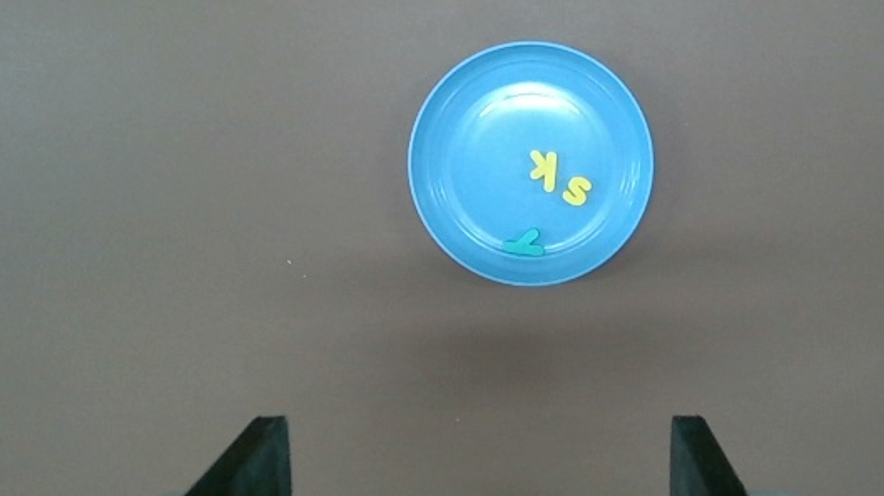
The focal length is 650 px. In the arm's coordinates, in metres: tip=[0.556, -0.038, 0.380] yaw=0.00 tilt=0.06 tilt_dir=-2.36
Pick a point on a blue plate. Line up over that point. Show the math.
Blue plate: pixel (468, 112)
Going straight down, the gripper lands at: (531, 200)
Offset right in the picture ≈ -0.050 m
Offset up in the picture ≈ 0.074 m
Picture right, in the arm's axes = (cos(yaw), sin(yaw)) = (cos(0.00), sin(0.00)) = (1.000, 0.000)
Picture up, in the arm's axes = (-sin(yaw), cos(yaw)) = (0.000, 1.000)
Move = offset right × picture right + offset up × picture up = -0.050 × (1.000, 0.000) + 0.074 × (0.000, 1.000) = (-0.050, 0.074) m
Goal = tip + move = (0.556, -0.038) + (-0.050, 0.074) = (0.506, 0.036) m
Length of the move = √((-0.050)² + 0.074²) = 0.089 m
Lined up already (within 0.02 m)? 0.089 ≥ 0.02, so no
